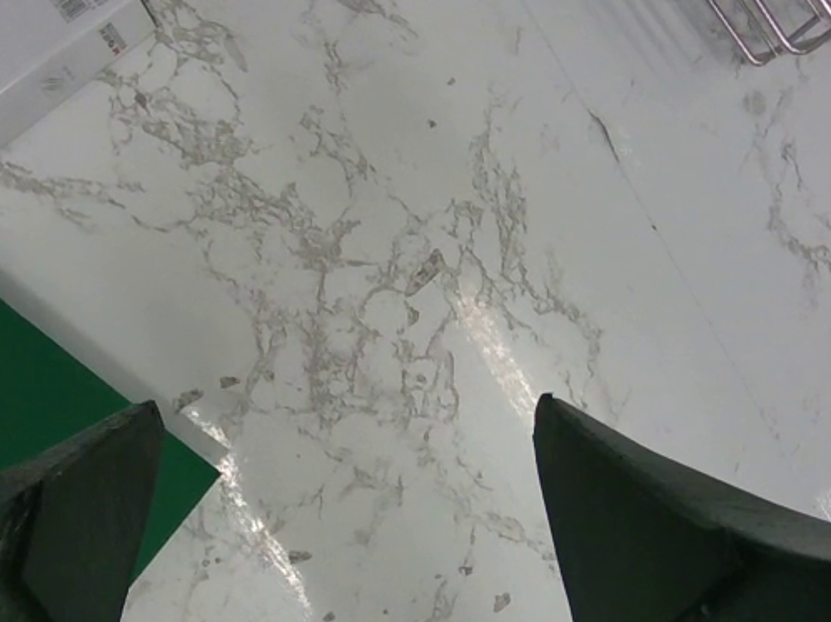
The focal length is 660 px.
- end effector tip to the marble at (342, 434) distance: 165 millimeters
